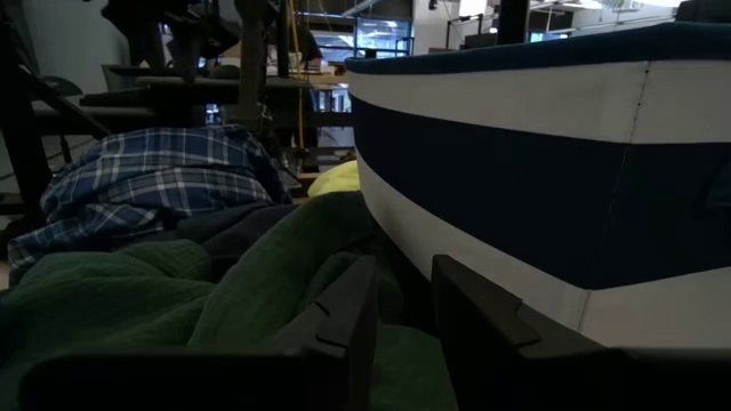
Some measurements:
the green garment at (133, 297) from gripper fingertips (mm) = 205
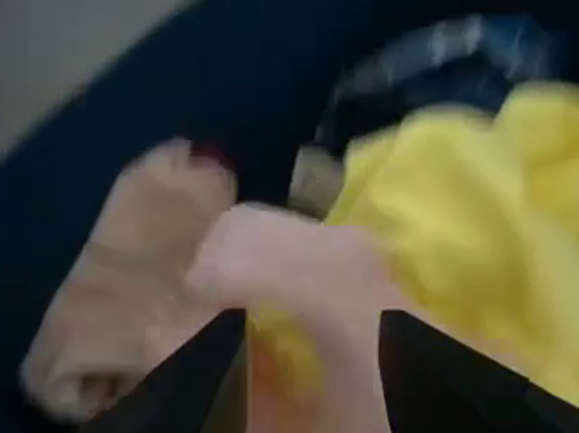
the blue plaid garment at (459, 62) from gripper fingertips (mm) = 246
